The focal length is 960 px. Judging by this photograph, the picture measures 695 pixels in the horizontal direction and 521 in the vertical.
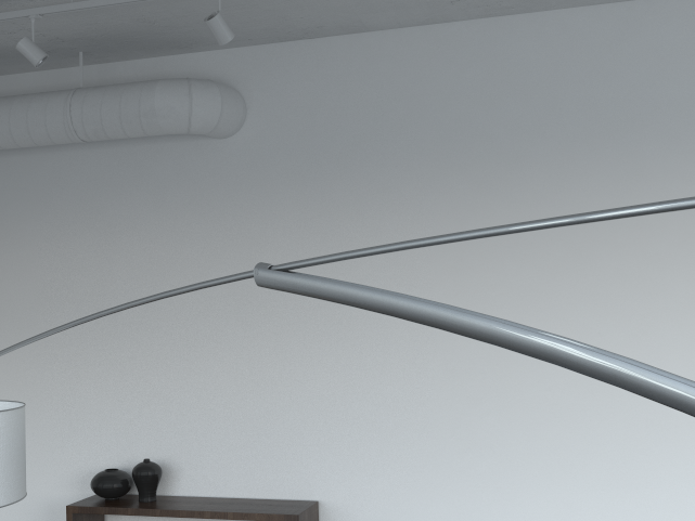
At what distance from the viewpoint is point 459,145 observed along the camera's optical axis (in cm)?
527

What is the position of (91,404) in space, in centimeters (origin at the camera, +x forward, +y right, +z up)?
(572, -155, -87)

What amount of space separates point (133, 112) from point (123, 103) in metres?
0.08

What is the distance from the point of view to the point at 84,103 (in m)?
5.34

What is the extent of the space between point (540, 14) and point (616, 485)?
2.48 metres

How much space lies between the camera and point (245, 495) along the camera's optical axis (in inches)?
215

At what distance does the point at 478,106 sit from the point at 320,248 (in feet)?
3.81

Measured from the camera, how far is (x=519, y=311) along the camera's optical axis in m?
5.15

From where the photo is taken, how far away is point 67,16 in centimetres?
489

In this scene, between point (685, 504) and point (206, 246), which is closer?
point (685, 504)

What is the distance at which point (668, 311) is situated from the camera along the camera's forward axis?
498cm

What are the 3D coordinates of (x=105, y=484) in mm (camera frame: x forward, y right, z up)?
(5340, -1365, -1269)

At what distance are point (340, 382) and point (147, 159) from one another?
177 cm

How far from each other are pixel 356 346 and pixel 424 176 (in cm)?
101

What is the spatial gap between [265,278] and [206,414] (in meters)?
4.52

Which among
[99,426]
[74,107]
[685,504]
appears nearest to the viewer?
[685,504]

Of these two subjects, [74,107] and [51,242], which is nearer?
[74,107]

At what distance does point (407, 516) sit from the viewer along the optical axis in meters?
5.24

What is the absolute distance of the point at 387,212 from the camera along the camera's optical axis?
5344 mm

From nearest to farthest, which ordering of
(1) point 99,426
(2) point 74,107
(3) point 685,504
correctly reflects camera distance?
(3) point 685,504, (2) point 74,107, (1) point 99,426

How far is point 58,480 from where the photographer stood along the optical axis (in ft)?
18.9

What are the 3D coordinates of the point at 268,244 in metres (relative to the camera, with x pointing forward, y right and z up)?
(5.50, -0.46, 0.09)

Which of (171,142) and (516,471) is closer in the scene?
(516,471)
